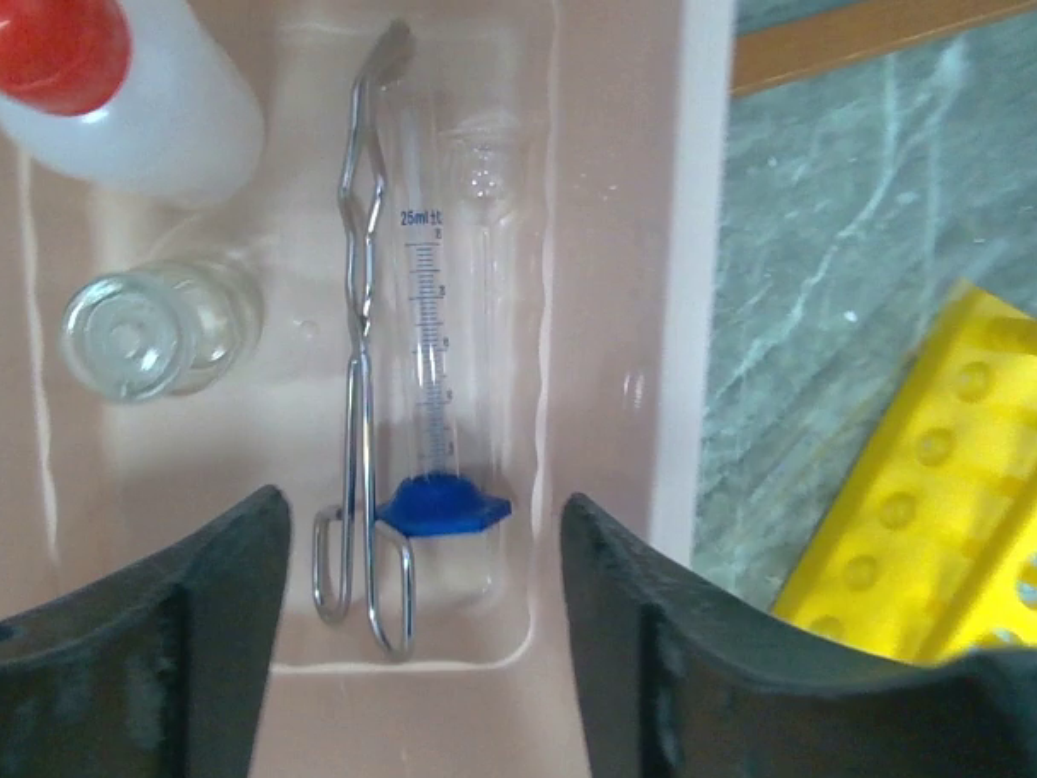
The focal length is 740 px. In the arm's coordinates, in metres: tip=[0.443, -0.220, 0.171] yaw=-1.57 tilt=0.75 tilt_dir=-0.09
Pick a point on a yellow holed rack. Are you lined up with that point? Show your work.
Yellow holed rack: at (1007, 388)
Where the gripper would land, going straight down: (410, 399)
Offset right in the picture ≈ 0.254 m
Offset up in the picture ≈ 0.007 m
Picture right, in the arm's axes = (cos(yaw), sin(yaw)) = (cos(-1.57), sin(-1.57)) = (0.001, -1.000)
Picture up, in the arm's axes = (-sin(yaw), cos(yaw)) = (1.000, 0.001)
Move = offset right · picture right + offset up · picture up = 0.254 · (0.001, -1.000) + 0.007 · (1.000, 0.001) = (0.007, -0.254) m
New position = tip + move = (0.443, -0.220) + (0.007, -0.254) = (0.450, -0.474) m
Length of the move = √(0.007² + (-0.254)²) = 0.254 m
Lined up (within 0.02 m)? 0.254 ≥ 0.02, so no
